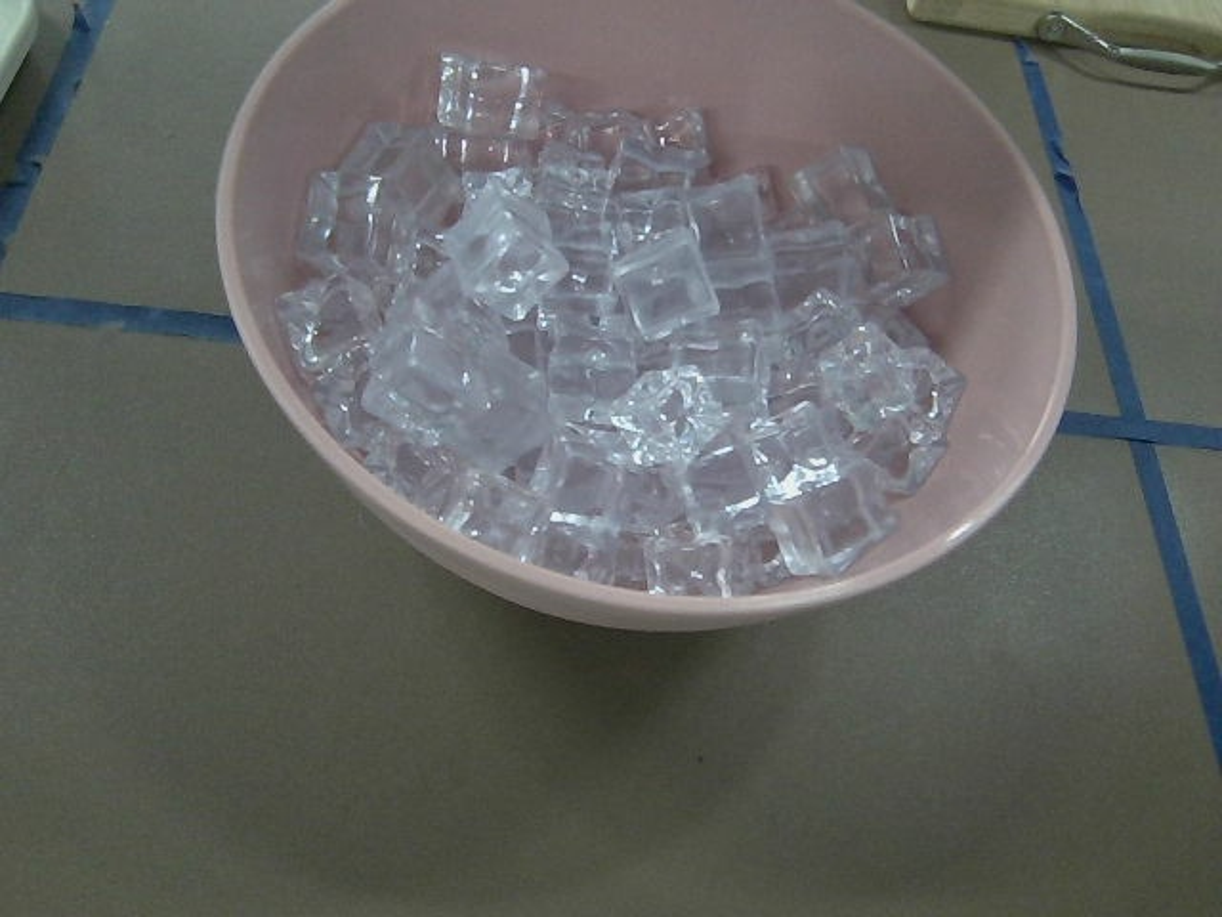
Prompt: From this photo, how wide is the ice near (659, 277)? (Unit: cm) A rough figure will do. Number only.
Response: 2

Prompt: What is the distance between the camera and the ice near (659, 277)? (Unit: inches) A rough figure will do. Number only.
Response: 9

